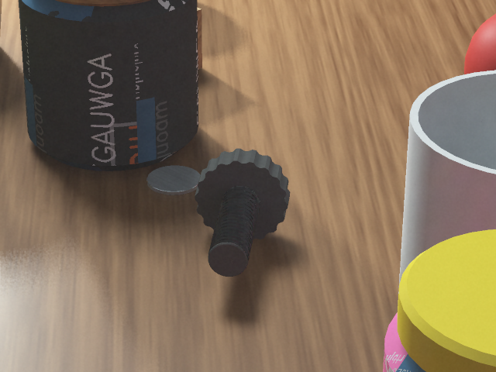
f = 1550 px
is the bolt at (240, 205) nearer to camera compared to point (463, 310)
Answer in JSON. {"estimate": false}
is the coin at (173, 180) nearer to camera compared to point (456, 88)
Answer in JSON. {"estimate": false}
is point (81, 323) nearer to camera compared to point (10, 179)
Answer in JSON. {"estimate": true}
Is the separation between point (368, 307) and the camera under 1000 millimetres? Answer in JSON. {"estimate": true}
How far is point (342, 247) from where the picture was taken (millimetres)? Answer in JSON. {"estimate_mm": 643}
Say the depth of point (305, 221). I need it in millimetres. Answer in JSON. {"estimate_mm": 662}
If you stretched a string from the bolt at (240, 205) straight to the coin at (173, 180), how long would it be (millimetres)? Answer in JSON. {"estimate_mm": 75}
